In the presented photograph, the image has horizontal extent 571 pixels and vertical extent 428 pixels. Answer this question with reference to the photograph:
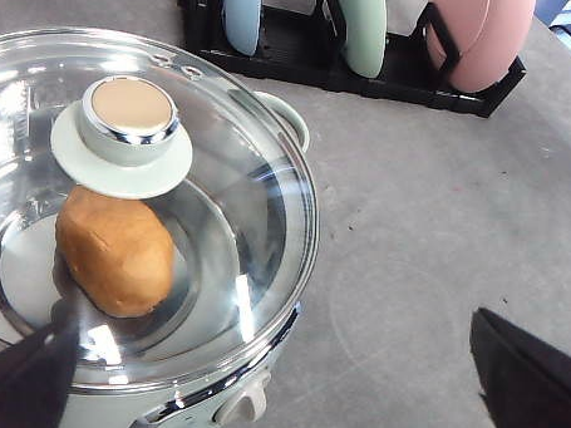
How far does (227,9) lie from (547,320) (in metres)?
0.44

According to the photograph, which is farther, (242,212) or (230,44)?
(230,44)

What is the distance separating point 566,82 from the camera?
0.90 m

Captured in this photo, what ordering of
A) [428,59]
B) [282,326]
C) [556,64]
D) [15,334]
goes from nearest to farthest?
[282,326], [15,334], [428,59], [556,64]

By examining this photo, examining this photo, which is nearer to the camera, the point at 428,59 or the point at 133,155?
the point at 133,155

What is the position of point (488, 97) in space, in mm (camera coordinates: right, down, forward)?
(262, -151, 733)

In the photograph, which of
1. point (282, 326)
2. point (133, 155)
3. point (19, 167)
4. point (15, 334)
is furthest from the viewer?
point (19, 167)

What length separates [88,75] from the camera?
15.16 inches

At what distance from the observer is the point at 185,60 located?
0.39m

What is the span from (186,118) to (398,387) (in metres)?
0.27

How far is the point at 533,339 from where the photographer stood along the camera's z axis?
11.2cm

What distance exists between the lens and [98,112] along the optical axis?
0.27 m

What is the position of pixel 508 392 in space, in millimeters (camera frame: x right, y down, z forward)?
(42, 33, 109)

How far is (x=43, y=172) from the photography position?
16.17 inches

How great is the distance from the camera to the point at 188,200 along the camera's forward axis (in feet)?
1.47

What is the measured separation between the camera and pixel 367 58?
639 mm

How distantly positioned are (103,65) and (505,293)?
43.1cm

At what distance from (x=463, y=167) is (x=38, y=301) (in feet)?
1.60

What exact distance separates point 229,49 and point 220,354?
0.41 m

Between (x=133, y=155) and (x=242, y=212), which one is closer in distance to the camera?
(x=133, y=155)

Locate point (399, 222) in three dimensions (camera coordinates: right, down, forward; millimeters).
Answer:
(117, 9, 583)

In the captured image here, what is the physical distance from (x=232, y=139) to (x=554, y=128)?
576mm

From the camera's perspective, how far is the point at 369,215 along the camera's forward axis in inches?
22.63
